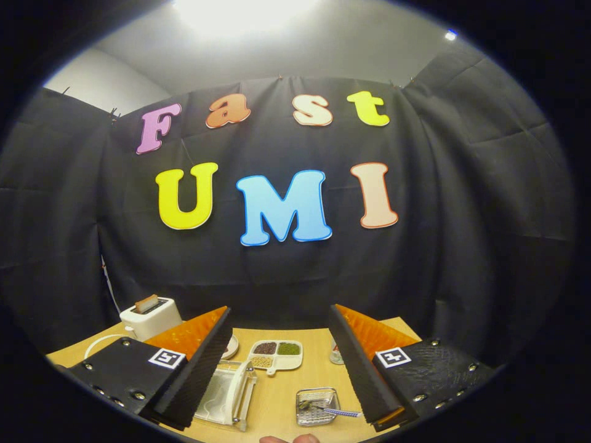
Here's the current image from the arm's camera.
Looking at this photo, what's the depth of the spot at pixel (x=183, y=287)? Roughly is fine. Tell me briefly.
Around 0.71m.
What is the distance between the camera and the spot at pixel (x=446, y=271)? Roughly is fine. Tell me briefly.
About 0.65m.
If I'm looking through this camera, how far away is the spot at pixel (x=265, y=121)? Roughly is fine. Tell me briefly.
I'd say 0.76m.
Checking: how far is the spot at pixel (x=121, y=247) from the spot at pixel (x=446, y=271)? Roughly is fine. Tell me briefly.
Looks like 1.49m.
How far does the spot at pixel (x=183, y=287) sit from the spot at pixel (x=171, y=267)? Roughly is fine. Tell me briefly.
They're about 0.11m apart.
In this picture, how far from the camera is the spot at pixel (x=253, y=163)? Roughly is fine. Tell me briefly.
It's about 0.75m away.
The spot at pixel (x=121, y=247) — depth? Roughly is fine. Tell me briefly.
The camera is 0.70m from the spot at pixel (x=121, y=247).
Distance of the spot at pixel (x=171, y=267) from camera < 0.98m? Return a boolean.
True
